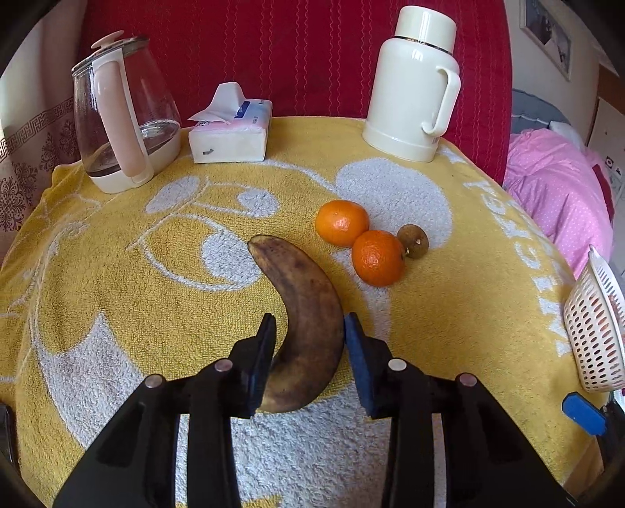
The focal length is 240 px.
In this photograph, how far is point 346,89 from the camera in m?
0.587

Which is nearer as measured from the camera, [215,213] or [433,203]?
[215,213]

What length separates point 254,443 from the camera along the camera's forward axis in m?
0.095

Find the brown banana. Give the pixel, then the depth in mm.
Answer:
[301,313], 123 mm

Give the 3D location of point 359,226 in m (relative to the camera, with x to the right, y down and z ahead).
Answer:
(0.035, -0.022, 0.166)

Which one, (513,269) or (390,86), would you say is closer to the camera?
(513,269)

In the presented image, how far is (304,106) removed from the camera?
59.8 centimetres

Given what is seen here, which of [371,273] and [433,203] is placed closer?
[371,273]

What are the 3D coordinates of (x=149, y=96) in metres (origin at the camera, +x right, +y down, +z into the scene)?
(-0.197, -0.198, 0.194)

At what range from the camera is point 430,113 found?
0.816ft

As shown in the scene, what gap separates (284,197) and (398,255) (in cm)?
11.7

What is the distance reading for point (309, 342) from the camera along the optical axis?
0.113 metres

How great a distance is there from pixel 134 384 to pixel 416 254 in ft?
0.730

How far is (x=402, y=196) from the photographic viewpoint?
236 mm

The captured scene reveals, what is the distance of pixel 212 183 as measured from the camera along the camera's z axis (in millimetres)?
231

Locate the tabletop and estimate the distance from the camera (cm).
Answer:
(117, 293), 13.9 cm

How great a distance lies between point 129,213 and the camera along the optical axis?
19.3 cm

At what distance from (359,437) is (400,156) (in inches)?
13.34

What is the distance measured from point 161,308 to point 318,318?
10.7 cm
